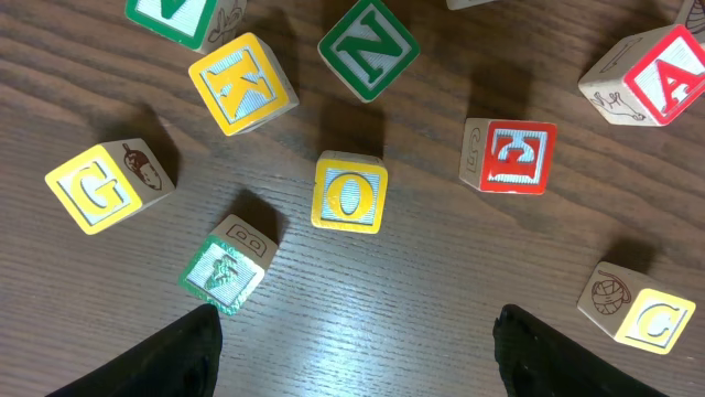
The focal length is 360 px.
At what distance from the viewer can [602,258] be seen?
0.632 feet

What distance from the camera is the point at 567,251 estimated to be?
191 millimetres

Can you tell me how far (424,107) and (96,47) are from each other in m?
0.15

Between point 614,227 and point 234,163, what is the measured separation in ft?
0.66

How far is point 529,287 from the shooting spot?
196 millimetres

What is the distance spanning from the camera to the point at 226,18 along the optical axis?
0.14 metres

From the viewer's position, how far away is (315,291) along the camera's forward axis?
0.19 m

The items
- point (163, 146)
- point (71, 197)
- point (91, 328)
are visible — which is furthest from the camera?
point (91, 328)

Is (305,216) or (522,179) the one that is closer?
(522,179)

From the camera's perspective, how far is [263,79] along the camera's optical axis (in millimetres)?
139

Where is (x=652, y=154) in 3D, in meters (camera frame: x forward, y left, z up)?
(0.180, -0.151, 0.022)

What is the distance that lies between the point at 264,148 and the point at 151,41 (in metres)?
0.07

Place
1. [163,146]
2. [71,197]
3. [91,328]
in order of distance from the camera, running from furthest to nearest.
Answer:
[91,328] → [163,146] → [71,197]

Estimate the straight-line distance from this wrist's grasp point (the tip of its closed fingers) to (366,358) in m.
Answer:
0.12

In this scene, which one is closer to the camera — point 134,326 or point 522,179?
point 522,179

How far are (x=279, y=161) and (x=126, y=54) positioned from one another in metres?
0.09

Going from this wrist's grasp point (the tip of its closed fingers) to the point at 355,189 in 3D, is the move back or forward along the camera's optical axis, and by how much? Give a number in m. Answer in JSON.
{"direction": "forward", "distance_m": 0.055}

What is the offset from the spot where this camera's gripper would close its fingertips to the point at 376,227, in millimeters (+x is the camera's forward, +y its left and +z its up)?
(59, -10, 21)

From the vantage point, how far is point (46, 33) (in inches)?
6.34

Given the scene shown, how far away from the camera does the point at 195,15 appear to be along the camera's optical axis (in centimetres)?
13.3

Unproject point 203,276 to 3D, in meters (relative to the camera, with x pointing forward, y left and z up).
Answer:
(0.158, 0.067, -0.034)

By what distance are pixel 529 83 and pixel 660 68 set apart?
0.158 feet

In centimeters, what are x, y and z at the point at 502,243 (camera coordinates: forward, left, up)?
(18.9, -7.8, -2.3)

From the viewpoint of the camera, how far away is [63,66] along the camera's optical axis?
0.16m

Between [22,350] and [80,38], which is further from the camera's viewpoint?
[22,350]

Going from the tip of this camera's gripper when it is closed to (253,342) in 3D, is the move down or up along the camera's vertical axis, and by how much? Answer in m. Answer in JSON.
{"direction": "down", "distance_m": 0.047}

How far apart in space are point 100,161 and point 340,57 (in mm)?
106
